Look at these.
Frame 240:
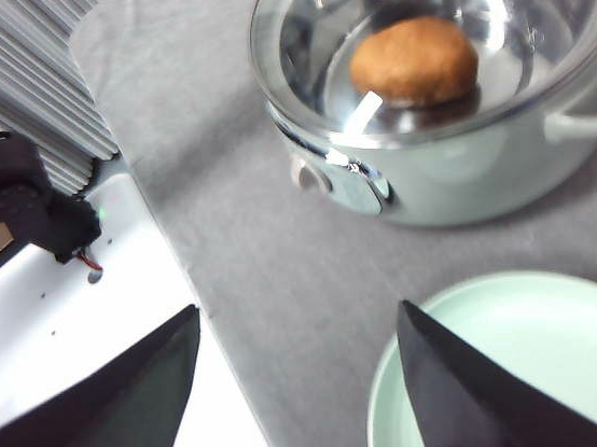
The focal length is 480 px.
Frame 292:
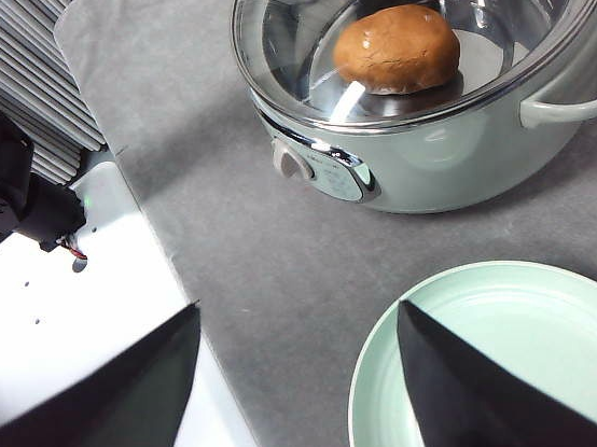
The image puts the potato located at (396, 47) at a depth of thirty-four centimetres.
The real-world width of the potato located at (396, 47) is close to six centimetres.
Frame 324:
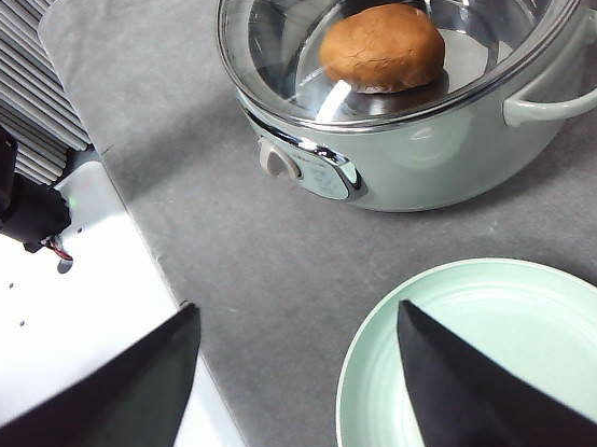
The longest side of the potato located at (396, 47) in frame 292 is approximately nine centimetres.
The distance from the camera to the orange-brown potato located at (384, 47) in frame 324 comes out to thirty-four centimetres.
